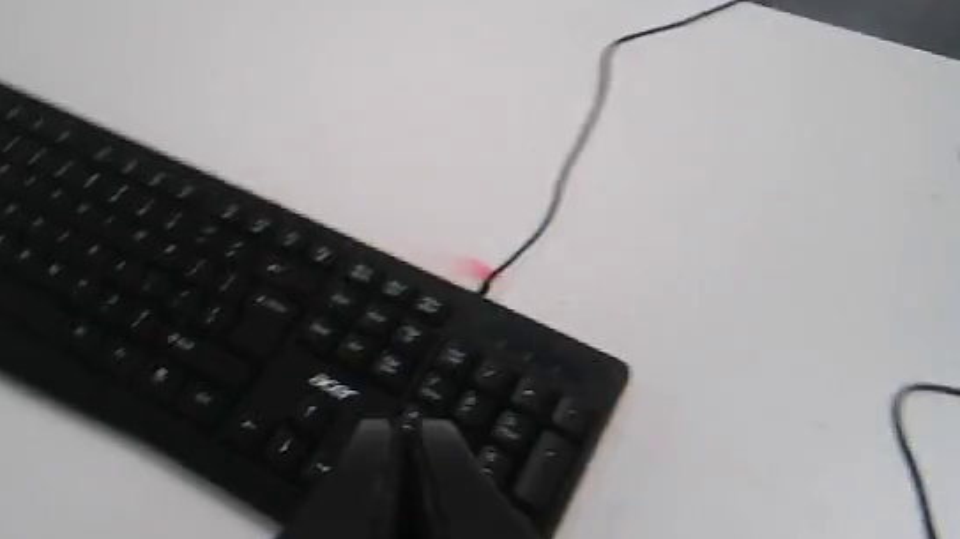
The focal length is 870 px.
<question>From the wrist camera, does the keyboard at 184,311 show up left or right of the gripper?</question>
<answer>left</answer>
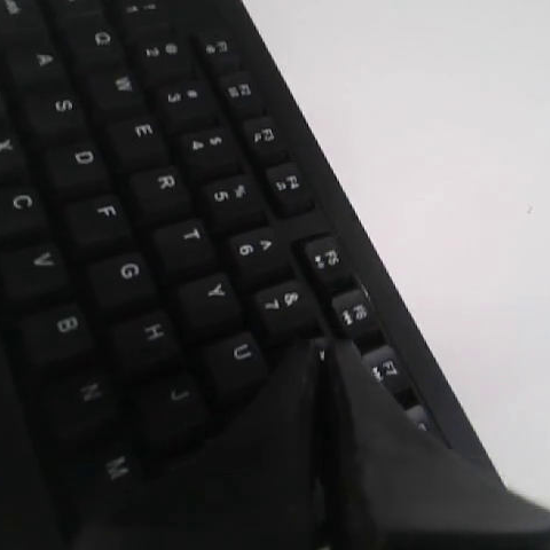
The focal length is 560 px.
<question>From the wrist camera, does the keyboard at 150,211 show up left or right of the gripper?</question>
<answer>left</answer>
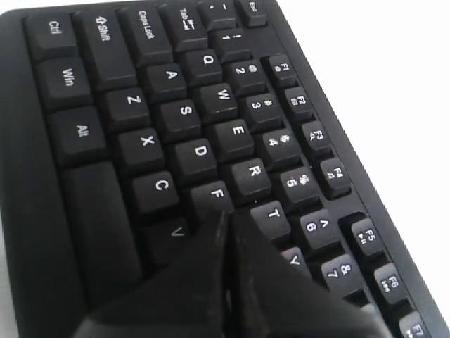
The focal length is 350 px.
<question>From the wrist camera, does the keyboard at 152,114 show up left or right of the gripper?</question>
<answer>left</answer>
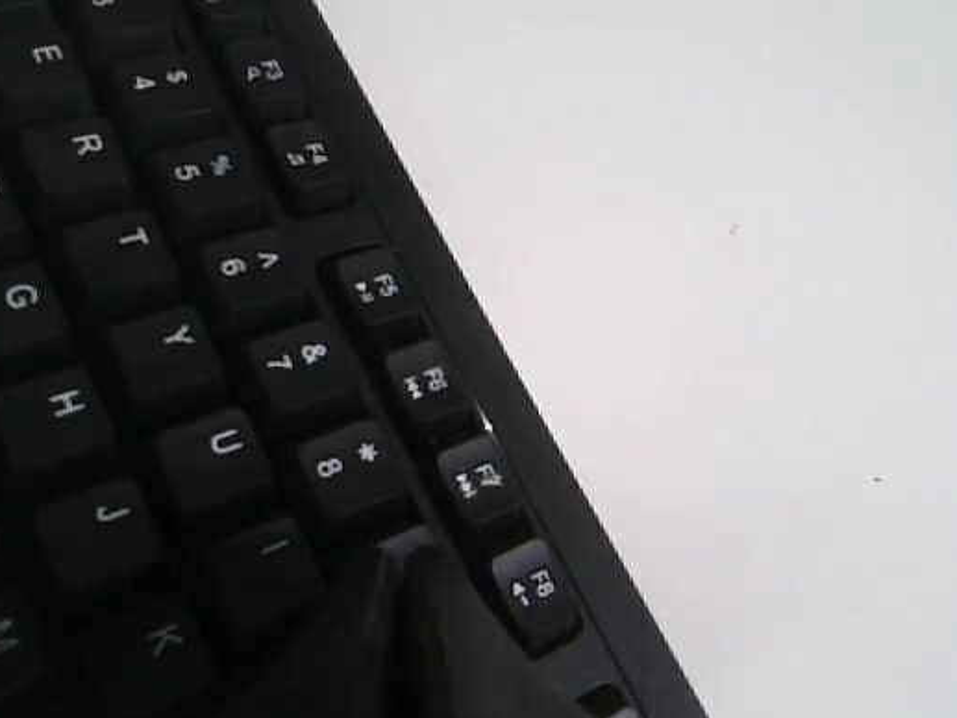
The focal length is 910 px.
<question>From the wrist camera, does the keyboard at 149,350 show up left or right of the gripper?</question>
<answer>left</answer>
